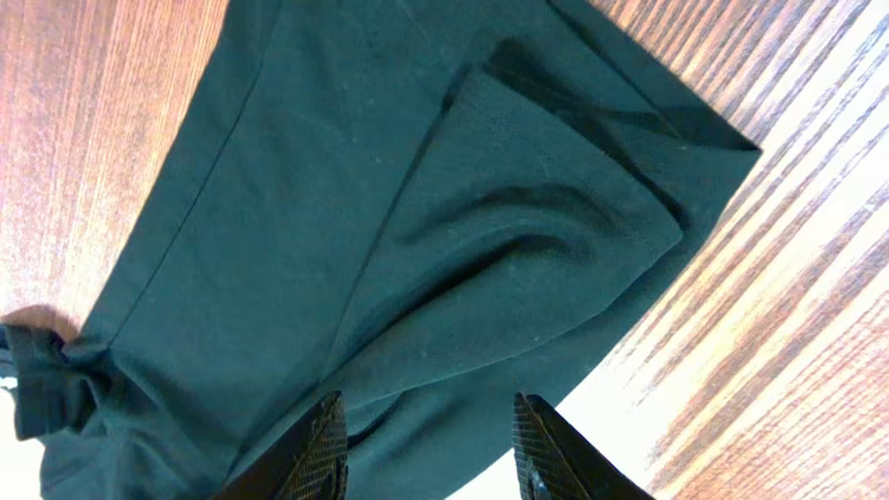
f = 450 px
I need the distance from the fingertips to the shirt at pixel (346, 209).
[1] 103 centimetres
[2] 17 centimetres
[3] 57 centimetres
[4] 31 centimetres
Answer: 2
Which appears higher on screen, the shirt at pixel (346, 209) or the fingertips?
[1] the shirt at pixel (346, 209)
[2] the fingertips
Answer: 1
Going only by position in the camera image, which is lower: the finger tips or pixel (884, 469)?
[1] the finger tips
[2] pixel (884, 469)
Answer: 2
